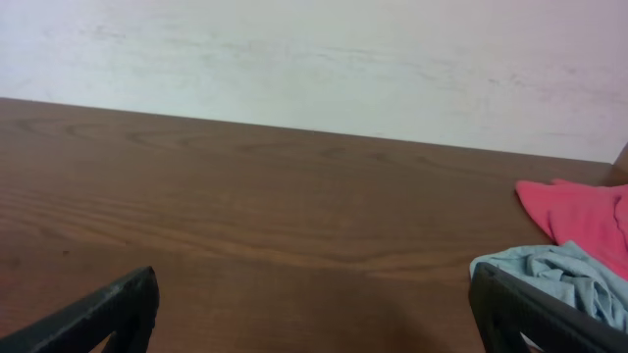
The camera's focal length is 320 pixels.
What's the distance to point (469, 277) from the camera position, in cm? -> 33 centimeters
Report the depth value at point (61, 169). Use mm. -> 433 millimeters
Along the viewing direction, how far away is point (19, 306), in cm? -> 26 centimeters
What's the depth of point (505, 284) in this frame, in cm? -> 8 centimeters
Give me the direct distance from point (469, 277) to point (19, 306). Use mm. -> 408 millimeters
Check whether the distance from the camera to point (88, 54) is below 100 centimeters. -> yes
